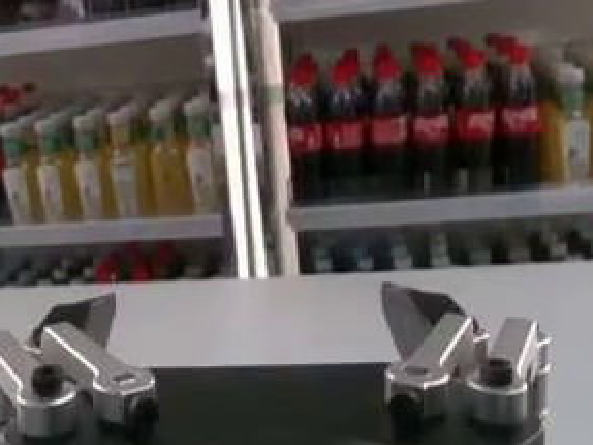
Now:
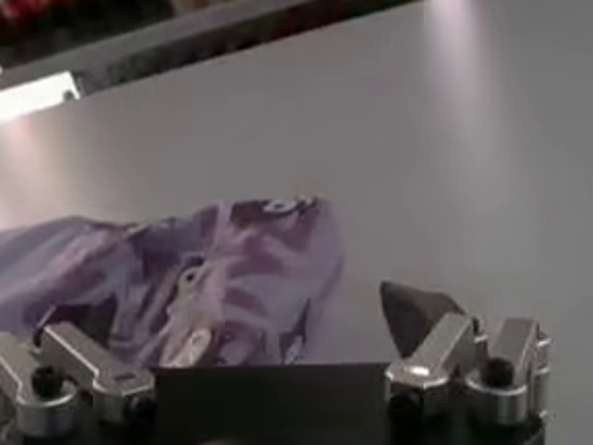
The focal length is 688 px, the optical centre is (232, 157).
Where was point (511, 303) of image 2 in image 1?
out of view
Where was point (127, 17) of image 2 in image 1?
out of view
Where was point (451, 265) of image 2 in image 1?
out of view
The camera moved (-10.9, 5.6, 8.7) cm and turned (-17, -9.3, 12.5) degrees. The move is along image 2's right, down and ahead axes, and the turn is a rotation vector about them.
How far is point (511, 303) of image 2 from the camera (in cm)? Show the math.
Match in image 1: out of view, so can't triangulate
Depth: about 28.3 cm
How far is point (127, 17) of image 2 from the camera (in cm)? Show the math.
Match in image 1: out of view, so can't triangulate
Depth: about 130.3 cm
